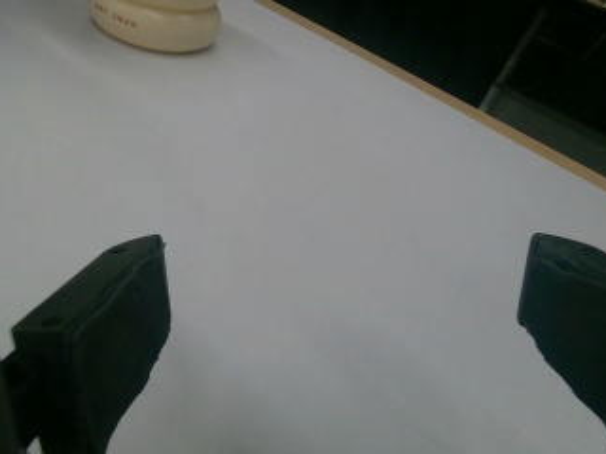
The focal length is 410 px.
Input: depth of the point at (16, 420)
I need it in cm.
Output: 5.4 cm.
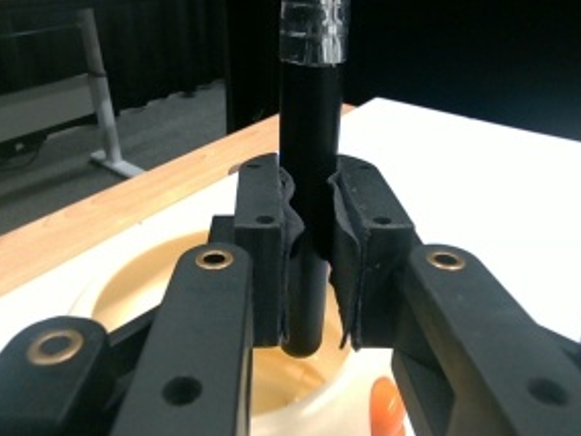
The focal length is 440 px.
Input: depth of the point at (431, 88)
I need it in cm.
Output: 79.5 cm.
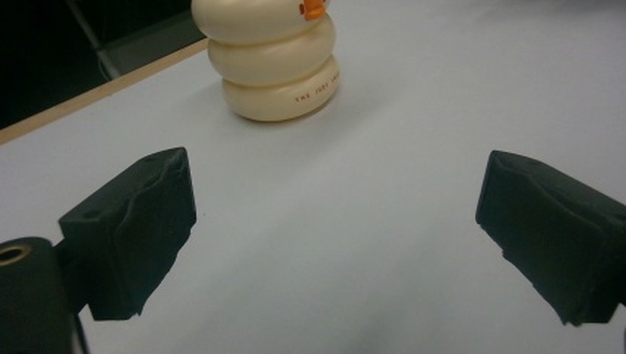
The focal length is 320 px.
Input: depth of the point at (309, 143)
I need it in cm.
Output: 23.8 cm.
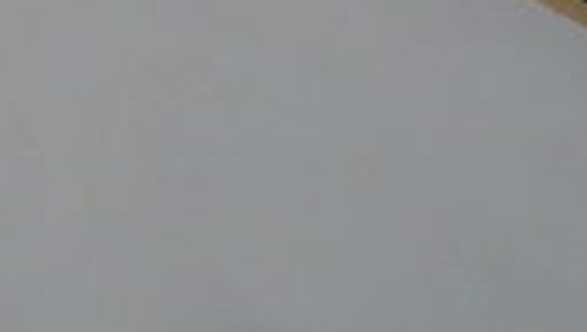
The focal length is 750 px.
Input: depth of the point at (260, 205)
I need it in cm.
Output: 23.2 cm.
